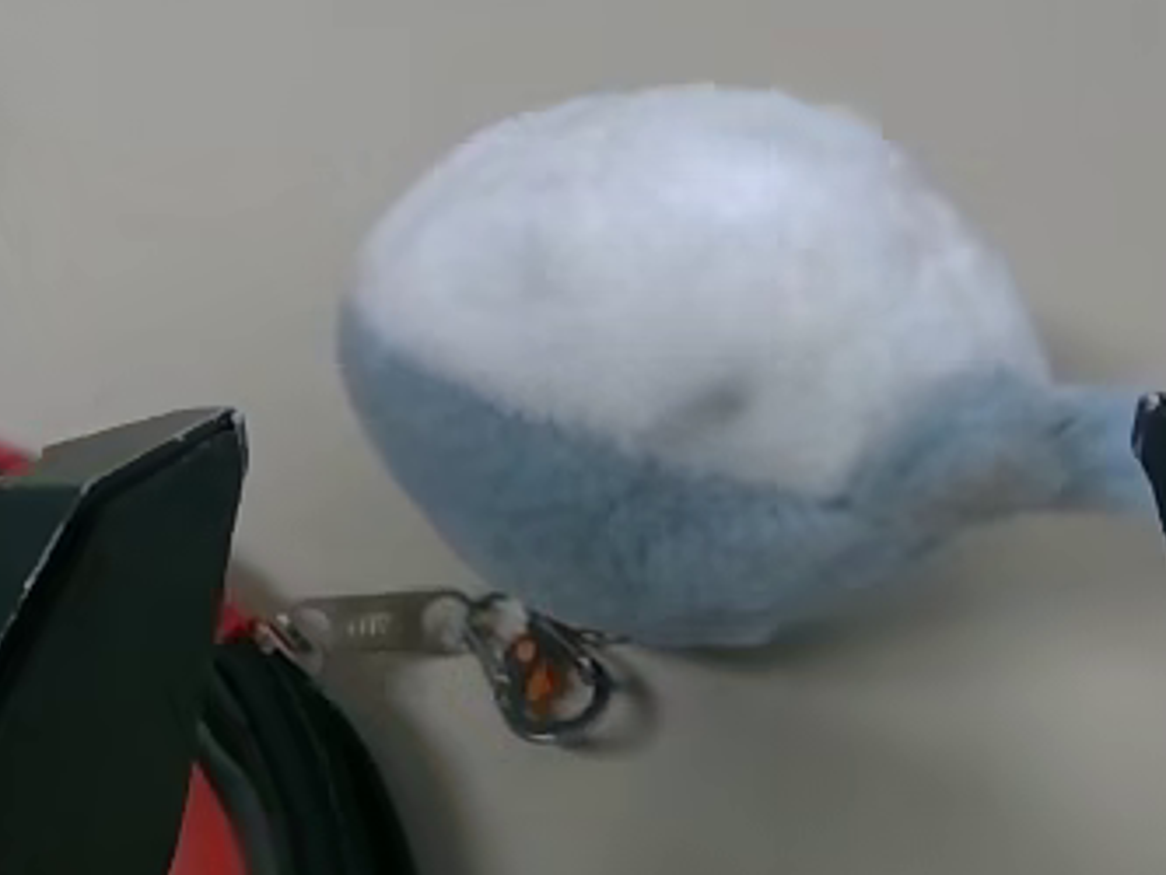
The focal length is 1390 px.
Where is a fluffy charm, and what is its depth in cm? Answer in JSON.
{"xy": [691, 362], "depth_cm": 13.3}
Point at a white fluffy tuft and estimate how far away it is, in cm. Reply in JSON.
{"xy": [705, 274], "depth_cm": 13.5}
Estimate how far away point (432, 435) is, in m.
0.150
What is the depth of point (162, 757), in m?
0.084
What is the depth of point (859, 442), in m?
0.129
